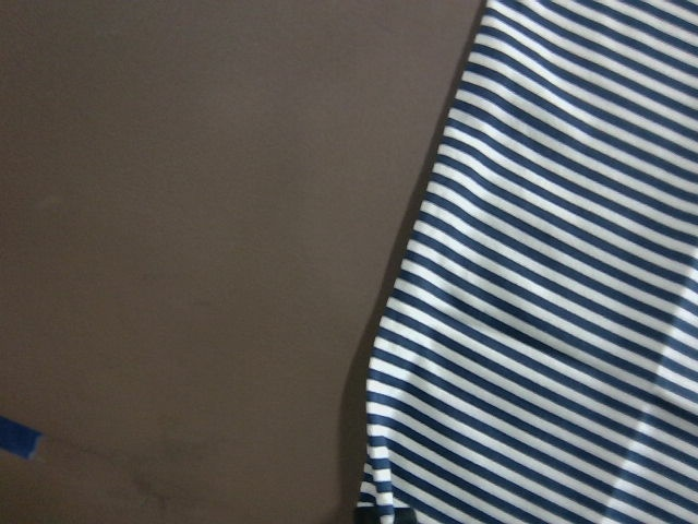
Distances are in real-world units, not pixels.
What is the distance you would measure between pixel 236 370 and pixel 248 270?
3.3 centimetres

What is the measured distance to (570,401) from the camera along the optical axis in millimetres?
157

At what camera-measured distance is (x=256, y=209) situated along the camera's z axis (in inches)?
6.55

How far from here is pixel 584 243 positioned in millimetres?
160

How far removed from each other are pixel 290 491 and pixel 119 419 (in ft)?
0.199

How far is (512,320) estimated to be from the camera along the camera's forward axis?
16.0 cm

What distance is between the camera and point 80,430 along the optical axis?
0.167 metres

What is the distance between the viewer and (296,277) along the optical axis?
16.5cm

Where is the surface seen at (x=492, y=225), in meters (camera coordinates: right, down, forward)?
(0.046, -0.013, 0.162)

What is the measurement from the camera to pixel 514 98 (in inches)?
6.41

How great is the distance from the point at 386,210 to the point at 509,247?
0.134 ft

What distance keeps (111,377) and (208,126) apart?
0.089m

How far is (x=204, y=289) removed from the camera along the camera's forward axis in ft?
0.545

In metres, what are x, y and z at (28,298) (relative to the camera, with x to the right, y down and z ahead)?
(-0.107, 0.011, 0.170)

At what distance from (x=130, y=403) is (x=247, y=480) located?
46mm

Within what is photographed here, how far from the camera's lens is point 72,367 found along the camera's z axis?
16.8 centimetres

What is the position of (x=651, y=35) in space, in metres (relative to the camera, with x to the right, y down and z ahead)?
(0.097, -0.074, 0.162)

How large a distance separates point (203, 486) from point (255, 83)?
0.434 ft
